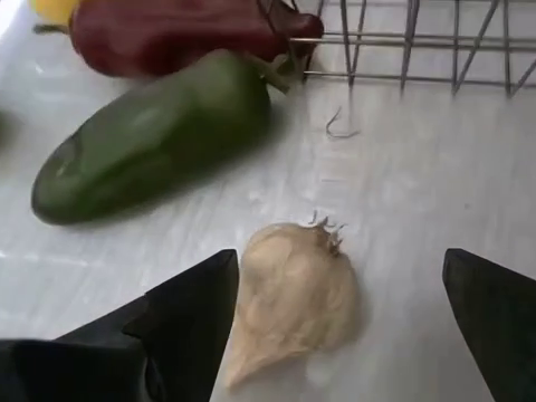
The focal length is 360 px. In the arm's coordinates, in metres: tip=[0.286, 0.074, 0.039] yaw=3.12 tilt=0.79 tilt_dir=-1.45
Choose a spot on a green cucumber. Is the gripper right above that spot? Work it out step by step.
Green cucumber: at (153, 141)
Where the gripper would land: (342, 274)
Gap right in the picture: about -0.077 m
Gap up in the picture: about 0.058 m
Picture right, in the arm's axes = (cos(yaw), sin(yaw)) = (cos(3.12), sin(3.12)) = (-1.000, 0.022)
Picture up, in the arm's axes = (-sin(yaw), cos(yaw)) = (-0.022, -1.000)
Move = gap right * picture right + gap up * picture up = -0.077 * (-1.000, 0.022) + 0.058 * (-0.022, -1.000) = (0.076, -0.060) m
Goal = tip + move = (0.286, 0.074) + (0.076, -0.060) = (0.362, 0.014) m
Length of the move = sqrt(0.076^2 + (-0.060)^2) = 0.097 m
Lined up (within 0.02 m)? 0.097 >= 0.02, so no
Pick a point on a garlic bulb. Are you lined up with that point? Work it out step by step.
Garlic bulb: at (295, 300)
Where the gripper would land: (342, 274)
Gap right in the picture: about -0.015 m
Gap up in the picture: about -0.009 m
Picture right, in the arm's axes = (cos(yaw), sin(yaw)) = (cos(3.12), sin(3.12)) = (-1.000, 0.022)
Picture up, in the arm's axes = (-sin(yaw), cos(yaw)) = (-0.022, -1.000)
Move = gap right * picture right + gap up * picture up = -0.015 * (-1.000, 0.022) + (-0.009) * (-0.022, -1.000) = (0.015, 0.009) m
Goal = tip + move = (0.286, 0.074) + (0.015, 0.009) = (0.301, 0.083) m
Length of the move = sqrt(0.015^2 + 0.009^2) = 0.017 m
Lined up (within 0.02 m)? 0.017 < 0.02, so yes
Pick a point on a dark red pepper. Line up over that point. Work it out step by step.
Dark red pepper: at (175, 32)
Where the gripper would land: (342, 274)
Gap right in the picture: about -0.077 m
Gap up in the picture: about 0.119 m
Picture right, in the arm's axes = (cos(yaw), sin(yaw)) = (cos(3.12), sin(3.12)) = (-1.000, 0.022)
Picture up, in the arm's axes = (-sin(yaw), cos(yaw)) = (-0.022, -1.000)
Move = gap right * picture right + gap up * picture up = -0.077 * (-1.000, 0.022) + 0.119 * (-0.022, -1.000) = (0.074, -0.121) m
Goal = tip + move = (0.286, 0.074) + (0.074, -0.121) = (0.360, -0.047) m
Length of the move = sqrt(0.074^2 + (-0.121)^2) = 0.142 m
Lined up already (within 0.02 m)? 0.142 >= 0.02, so no
